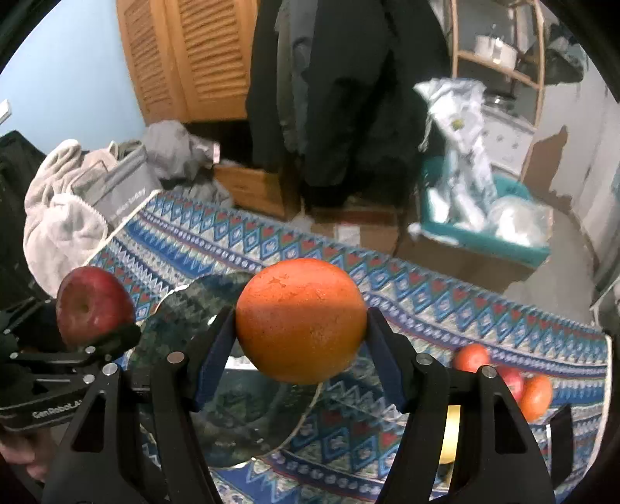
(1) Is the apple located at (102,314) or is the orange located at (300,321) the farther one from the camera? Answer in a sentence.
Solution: Comparing the orange located at (300,321) and the apple located at (102,314), the more distant object is the apple.
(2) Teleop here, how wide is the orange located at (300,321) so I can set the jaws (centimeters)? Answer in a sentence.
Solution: The orange located at (300,321) has a width of 6.0 cm.
